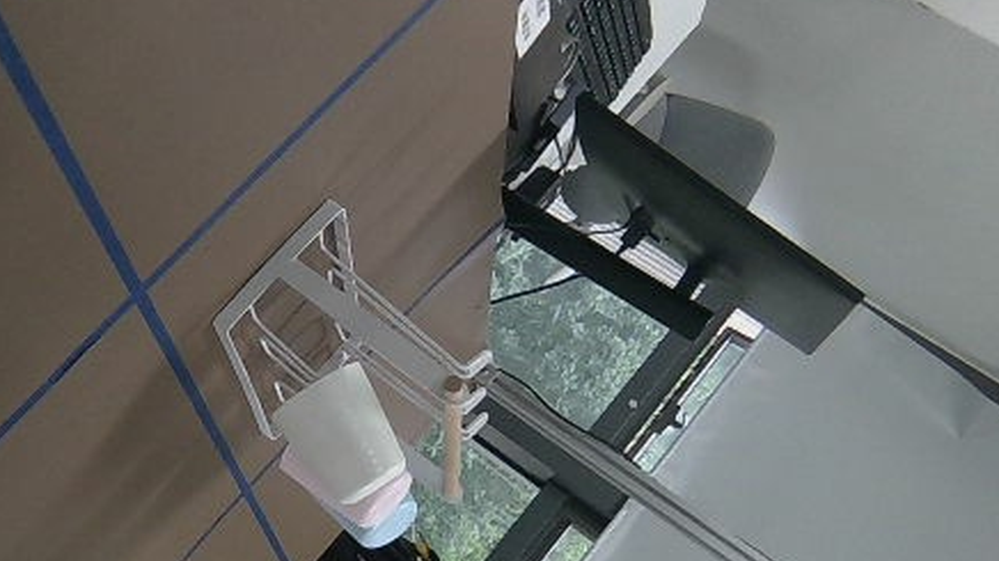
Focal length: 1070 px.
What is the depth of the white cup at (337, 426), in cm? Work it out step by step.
Real span ≈ 8.4 cm
Endpoints: (312, 385), (376, 489)
Apparent span = √((376 - 312)² + (489 - 385)²) = 122 px
Depth = focal length × real span / apparent span = 1070 × 8.4 / 122 = 73.7 cm
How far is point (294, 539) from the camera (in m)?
1.253
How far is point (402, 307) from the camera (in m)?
1.066
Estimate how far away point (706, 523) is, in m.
1.372
